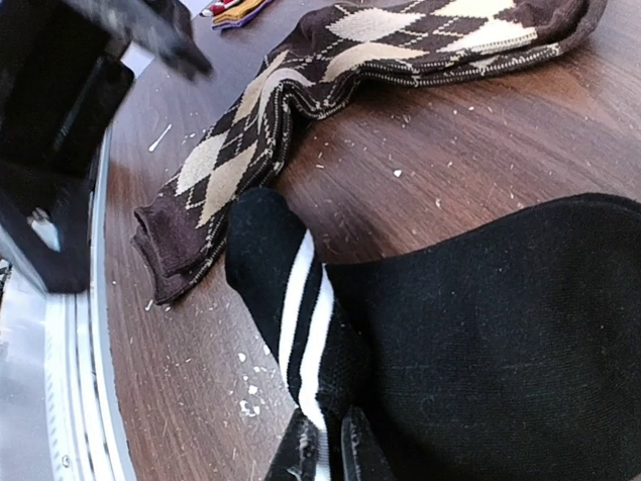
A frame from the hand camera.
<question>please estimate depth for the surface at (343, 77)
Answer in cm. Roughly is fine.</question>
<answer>15 cm</answer>
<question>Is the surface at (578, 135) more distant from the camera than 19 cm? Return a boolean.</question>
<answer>false</answer>
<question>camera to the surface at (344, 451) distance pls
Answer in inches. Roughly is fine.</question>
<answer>3 in</answer>
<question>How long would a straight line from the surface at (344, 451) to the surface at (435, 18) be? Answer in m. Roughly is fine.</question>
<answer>0.18 m</answer>
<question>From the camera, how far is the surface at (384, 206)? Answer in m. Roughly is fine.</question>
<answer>0.12 m</answer>
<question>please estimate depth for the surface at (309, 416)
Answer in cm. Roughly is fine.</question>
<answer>8 cm</answer>
